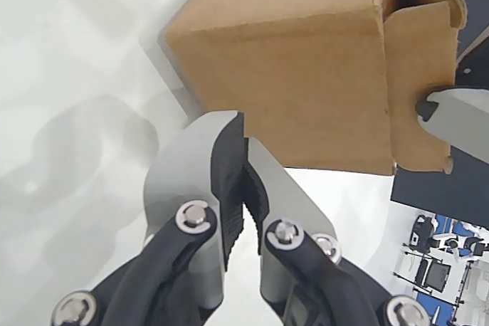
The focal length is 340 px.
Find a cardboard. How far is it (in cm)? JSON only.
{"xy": [323, 33], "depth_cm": 10.9}
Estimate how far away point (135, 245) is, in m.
0.15
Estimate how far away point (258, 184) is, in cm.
10.4
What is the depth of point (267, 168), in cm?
11.0
